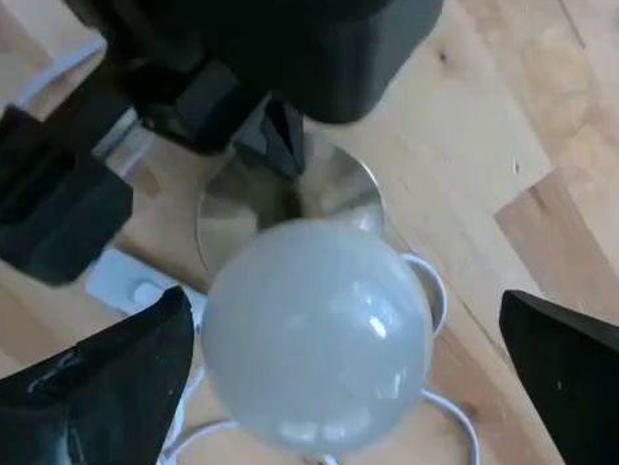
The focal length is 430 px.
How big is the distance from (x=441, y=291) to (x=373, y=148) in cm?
9.6

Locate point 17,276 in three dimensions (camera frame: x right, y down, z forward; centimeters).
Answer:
(-16.2, 2.4, 23.7)

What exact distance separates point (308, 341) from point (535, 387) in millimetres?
50

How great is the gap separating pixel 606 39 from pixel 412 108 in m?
0.112

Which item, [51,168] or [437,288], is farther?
[437,288]

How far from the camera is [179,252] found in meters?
0.240

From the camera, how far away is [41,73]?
8.39 inches

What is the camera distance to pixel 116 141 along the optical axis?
0.414 ft

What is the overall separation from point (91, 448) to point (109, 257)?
7.39 inches

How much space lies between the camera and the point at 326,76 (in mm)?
91

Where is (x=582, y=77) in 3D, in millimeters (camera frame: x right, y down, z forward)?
(150, -85, 235)

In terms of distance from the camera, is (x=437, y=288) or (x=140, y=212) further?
(x=437, y=288)

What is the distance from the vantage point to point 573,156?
0.809 feet

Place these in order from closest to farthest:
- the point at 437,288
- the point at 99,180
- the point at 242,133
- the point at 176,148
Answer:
the point at 99,180 → the point at 242,133 → the point at 176,148 → the point at 437,288

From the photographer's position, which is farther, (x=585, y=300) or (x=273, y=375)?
(x=585, y=300)

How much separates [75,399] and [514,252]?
25.3 cm

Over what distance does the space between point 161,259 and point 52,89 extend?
0.101 m

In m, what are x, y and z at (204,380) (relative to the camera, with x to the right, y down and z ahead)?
(-0.065, 0.091, 0.264)

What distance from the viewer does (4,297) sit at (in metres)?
0.239

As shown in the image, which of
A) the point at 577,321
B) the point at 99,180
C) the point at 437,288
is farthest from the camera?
the point at 437,288

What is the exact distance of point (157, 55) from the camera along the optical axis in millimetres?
116

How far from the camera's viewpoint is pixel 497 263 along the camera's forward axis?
0.259 m

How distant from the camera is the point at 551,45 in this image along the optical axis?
0.230 meters
